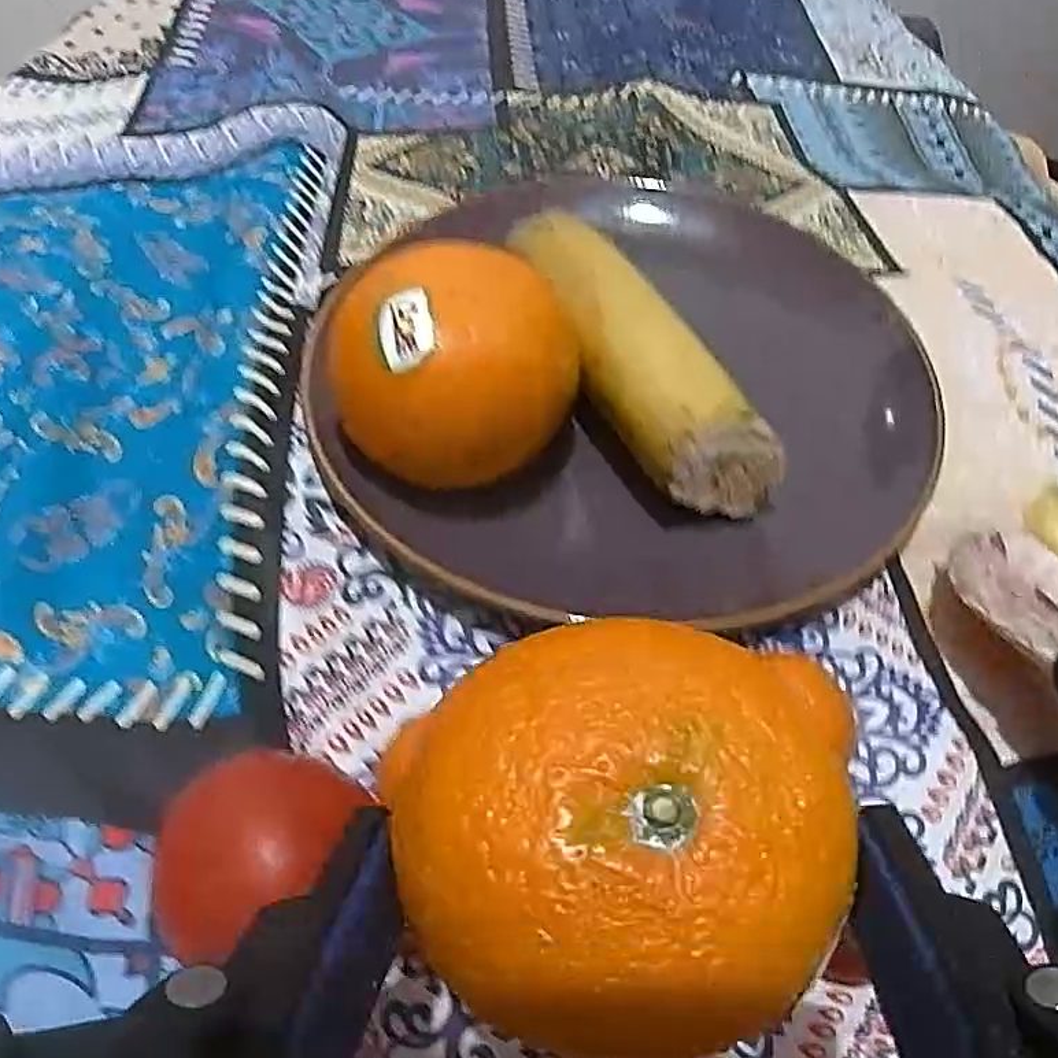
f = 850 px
Which piece, right or left, would the red tomato at (251,831) land in if the picture were sliced top to bottom at a point between the orange at (448,348) and the red tomato at (251,831)?
1: right 2: left
2

Turning the image 90 degrees counterclockwise, in which half would the red tomato at (251,831) land, top or bottom?
1: bottom 2: top
1

